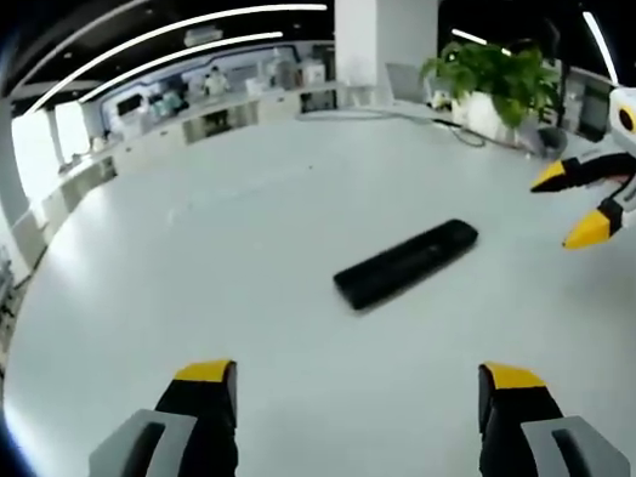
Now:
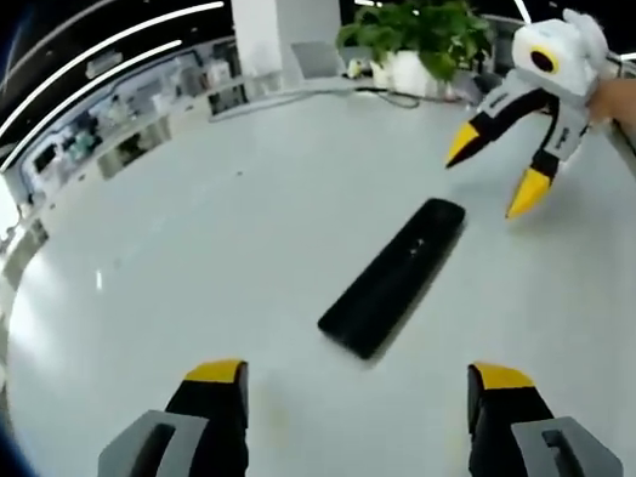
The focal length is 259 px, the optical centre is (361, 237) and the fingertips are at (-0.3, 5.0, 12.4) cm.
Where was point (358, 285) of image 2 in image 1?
[379, 259]
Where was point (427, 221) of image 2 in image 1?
[446, 234]
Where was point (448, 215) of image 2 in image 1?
[465, 236]
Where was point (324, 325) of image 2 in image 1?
[339, 279]
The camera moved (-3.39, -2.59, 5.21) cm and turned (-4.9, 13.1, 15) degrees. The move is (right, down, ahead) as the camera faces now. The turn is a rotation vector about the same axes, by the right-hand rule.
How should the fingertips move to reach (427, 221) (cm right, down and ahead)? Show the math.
Match in image 1: (446, 234)
Lens distortion: small
Corrected for the turn = (446, 234) rotated by (4.9, -13.1, -15) degrees = (379, 199)
Disparity in x = 379 − 427 = -48 px
Pixels from centre = 379 − 361 = 18 px
Depth = (focal length × move right − pixels from centre × move ahead) ÷ disparity = (259 × (-3.39) − 18 × 5.21) ÷ (-48) = (-878.01 − 93.78) ÷ (-48) = -971.79 ÷ (-48) = 20.2 cm
Right of the camera ≈ 5.3 cm
Down from the camera ≈ -1.3 cm
Offset = (right, down, depth) − fingertips = (5.3, -1.3, 20.2) − (-0.3, 5.0, 12.4) = (5.6, -6.3, 7.8) cm
Is that point where the fingertips would close? no
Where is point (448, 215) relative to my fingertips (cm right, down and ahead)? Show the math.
Match in image 1: (465, 236)
Lens distortion: small
Corrected for the turn = (465, 236) rotated by (4.9, -13.1, -15) degrees = (396, 197)
Disparity in x = 396 − 448 = -52 px
Pixels from centre = 396 − 361 = 35 px
Depth = (focal length × move right − pixels from centre × move ahead) ÷ disparity = (259 × (-3.39) − 35 × 5.21) ÷ (-52) = (-878.01 − 182.35) ÷ (-52) = -1060.36 ÷ (-52) = 20.4 cm
Right of the camera ≈ 7.2 cm
Down from the camera ≈ -1.8 cm
Offset = (right, down, depth) − fingertips = (7.2, -1.8, 20.4) − (-0.3, 5.0, 12.4) = (7.5, -6.8, 8.0) cm
Is that point where the fingertips would close? no
